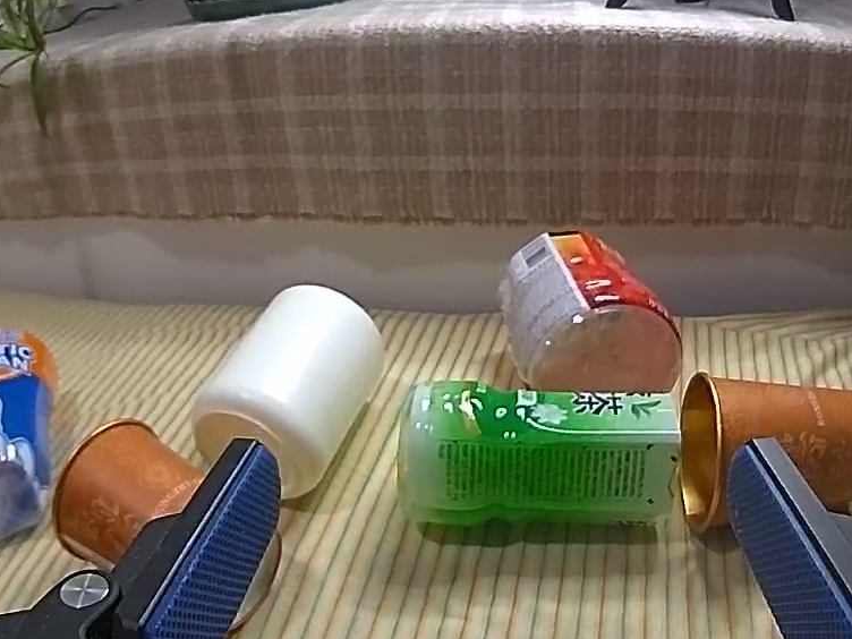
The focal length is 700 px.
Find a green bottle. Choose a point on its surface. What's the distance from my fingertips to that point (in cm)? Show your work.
Where the fingertips would meet: pixel (512, 452), depth ≈ 12.9 cm
Green bottle: pixel (483, 456), depth ≈ 27.0 cm
Ahead = object depth − fingertip depth = 27.0 − 12.9 = 14.1 cm
Right of the fingertips ≈ -1.0 cm
Down from the fingertips ≈ 4.1 cm
Distance = √(ahead² + right² + down²) = √(14.1² + (-1.0)² + 4.1²) = 14.7 cm
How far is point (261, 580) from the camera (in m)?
0.256
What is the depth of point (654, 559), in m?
0.278
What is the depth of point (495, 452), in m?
0.271
